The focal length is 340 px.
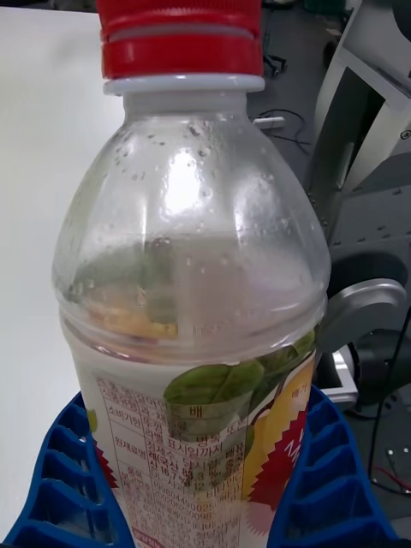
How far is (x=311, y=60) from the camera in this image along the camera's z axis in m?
3.061

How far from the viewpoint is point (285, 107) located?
8.184 feet

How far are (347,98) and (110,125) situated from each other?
0.915ft

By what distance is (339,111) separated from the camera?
36.1cm

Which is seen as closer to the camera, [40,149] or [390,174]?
[390,174]

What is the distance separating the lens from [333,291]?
430mm

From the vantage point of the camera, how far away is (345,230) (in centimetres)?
37.5

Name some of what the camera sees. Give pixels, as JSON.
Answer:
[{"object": "clear plastic bottle", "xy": [193, 282]}]

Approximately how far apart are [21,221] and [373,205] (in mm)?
345

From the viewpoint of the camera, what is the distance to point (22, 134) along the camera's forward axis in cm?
39.1

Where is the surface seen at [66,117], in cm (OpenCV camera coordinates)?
(-17.6, -20.1, 42.5)

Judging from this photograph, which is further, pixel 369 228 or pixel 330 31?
pixel 330 31

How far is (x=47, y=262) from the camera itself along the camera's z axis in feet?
0.882

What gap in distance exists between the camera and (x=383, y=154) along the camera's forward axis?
28.2 cm

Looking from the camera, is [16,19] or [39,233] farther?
[16,19]

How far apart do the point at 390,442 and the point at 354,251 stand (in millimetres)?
650

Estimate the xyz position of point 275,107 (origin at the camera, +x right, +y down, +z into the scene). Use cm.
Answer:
(52.8, -125.3, 248.9)

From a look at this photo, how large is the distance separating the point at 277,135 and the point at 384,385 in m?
1.931
